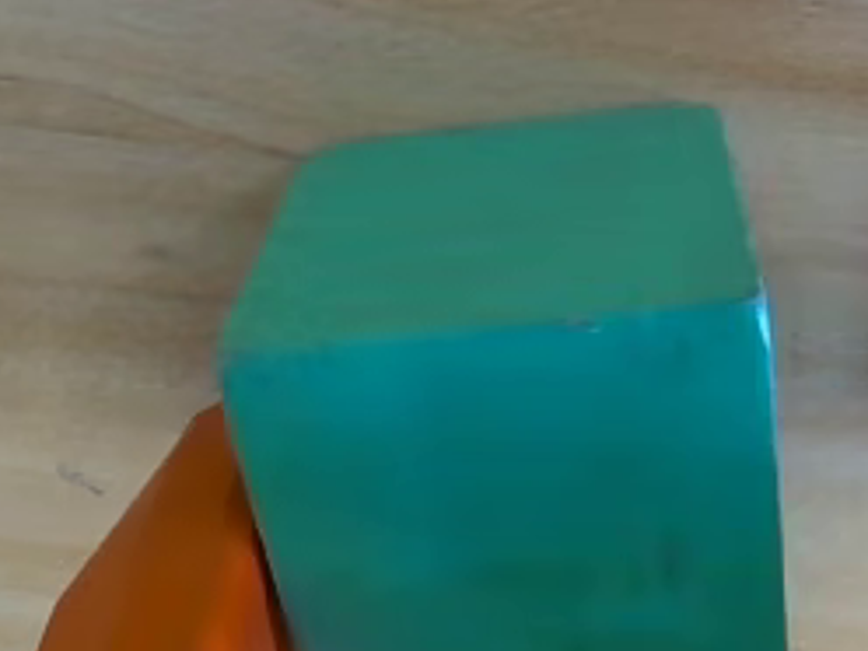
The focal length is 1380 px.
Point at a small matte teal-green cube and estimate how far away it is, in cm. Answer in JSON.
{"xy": [495, 358], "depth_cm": 10.0}
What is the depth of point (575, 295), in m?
0.10
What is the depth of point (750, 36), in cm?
12.9
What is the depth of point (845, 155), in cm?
13.4
